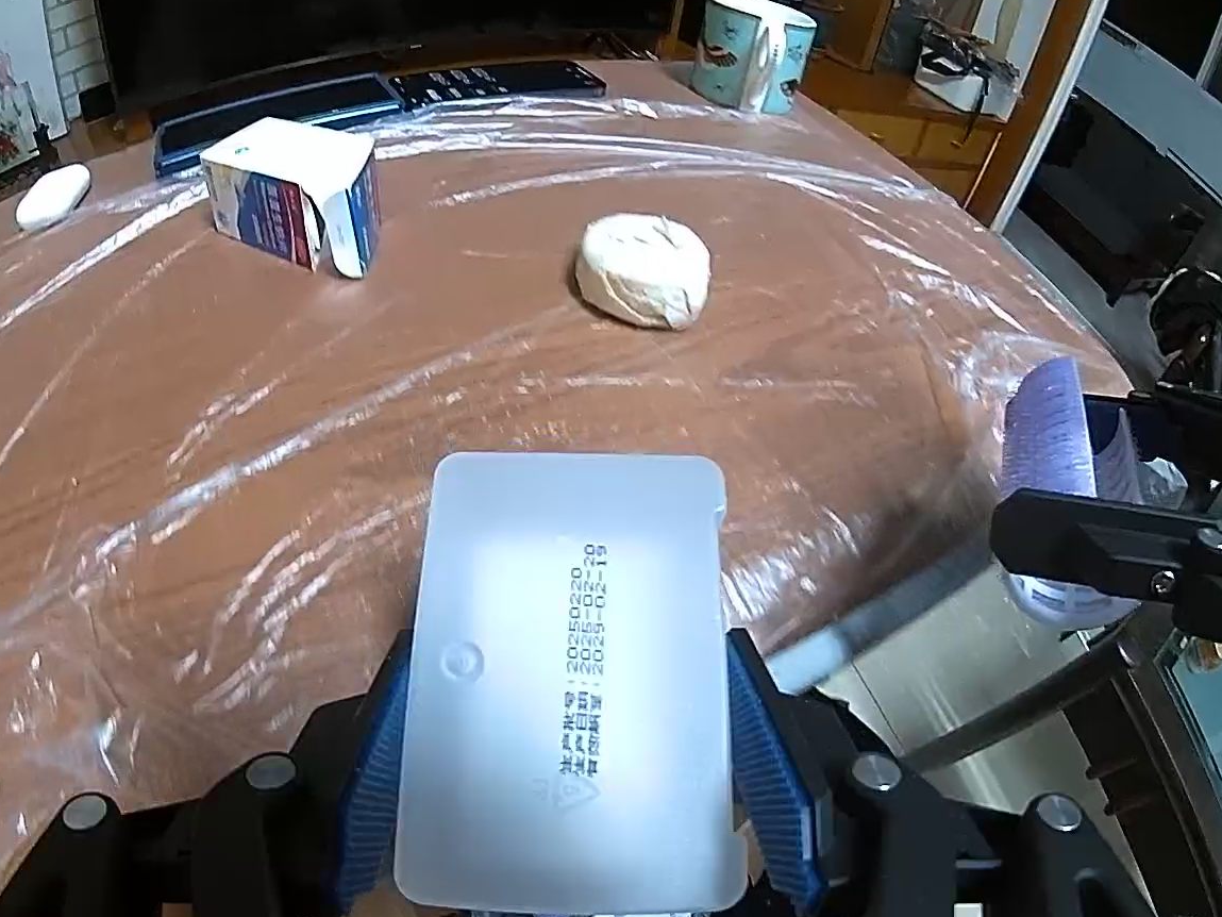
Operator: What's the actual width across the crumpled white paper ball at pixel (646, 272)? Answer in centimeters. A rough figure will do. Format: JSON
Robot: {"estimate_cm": 5}
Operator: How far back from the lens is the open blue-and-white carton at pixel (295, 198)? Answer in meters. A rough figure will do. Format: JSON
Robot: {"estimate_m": 0.23}
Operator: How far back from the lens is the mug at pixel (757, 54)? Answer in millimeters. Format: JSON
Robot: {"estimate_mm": 369}
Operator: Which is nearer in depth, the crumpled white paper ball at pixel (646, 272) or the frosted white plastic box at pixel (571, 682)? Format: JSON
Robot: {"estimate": "frosted white plastic box"}
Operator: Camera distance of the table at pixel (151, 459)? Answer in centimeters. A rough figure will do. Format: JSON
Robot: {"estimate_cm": 19}
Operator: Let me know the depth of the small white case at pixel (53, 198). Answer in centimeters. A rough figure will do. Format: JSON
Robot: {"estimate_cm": 27}
